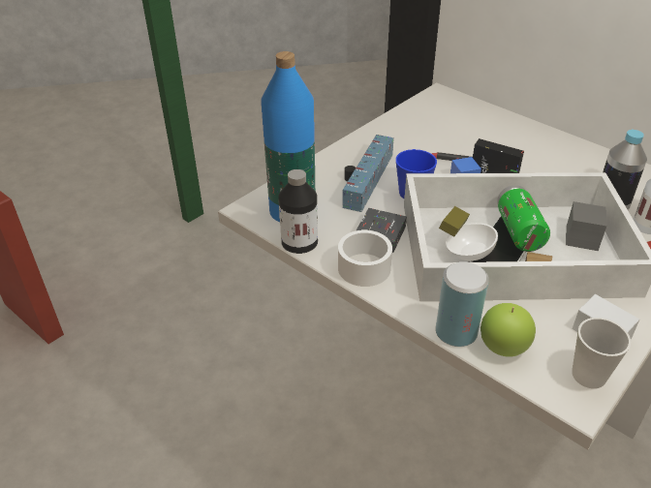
* **the cup @ [603, 340] or the box @ [384, 225] nearer camera:** the cup
* **farther object (the bottle @ [298, 214] | the point at [531, 322]):** the bottle @ [298, 214]
* **further back: the point at [381, 332] or the point at [616, 191]:** the point at [381, 332]
* **range to the point at [390, 300]:** 1.081 meters
* **depth at the point at [465, 342]:** 0.993 meters
* **distance camera to the point at [325, 266]:** 1.145 meters
* **the point at [642, 277] distance from lens:** 1.049 meters
